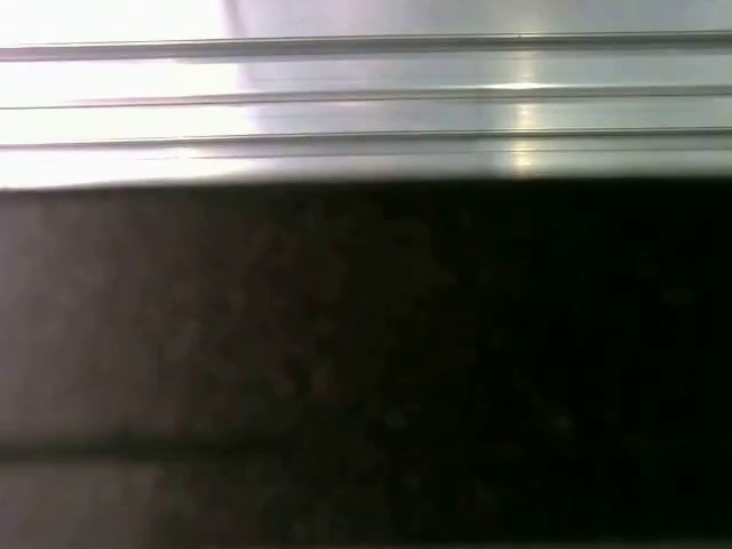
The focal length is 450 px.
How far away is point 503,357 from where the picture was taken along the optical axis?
0.544 feet

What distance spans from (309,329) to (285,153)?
69mm

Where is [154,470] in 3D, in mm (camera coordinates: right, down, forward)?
(-78, 71, 166)

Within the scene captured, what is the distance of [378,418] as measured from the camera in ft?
0.543

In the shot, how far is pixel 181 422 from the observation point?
0.167 meters

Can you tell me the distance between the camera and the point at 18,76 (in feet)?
0.597

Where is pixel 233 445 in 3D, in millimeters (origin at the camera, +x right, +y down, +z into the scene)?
(-49, 61, 166)

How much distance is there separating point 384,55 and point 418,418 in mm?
143

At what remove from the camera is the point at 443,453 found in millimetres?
165

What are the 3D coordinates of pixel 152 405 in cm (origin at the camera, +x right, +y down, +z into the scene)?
(-7.9, 4.7, 16.7)

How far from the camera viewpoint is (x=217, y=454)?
0.166 meters

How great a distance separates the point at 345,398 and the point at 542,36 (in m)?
0.164

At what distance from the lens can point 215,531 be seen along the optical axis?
0.540ft

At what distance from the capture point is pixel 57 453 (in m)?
0.166

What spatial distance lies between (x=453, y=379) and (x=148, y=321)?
0.379ft

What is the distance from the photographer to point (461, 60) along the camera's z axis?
0.183 meters

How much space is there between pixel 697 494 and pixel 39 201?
0.895 feet

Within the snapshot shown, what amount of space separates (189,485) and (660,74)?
246 millimetres
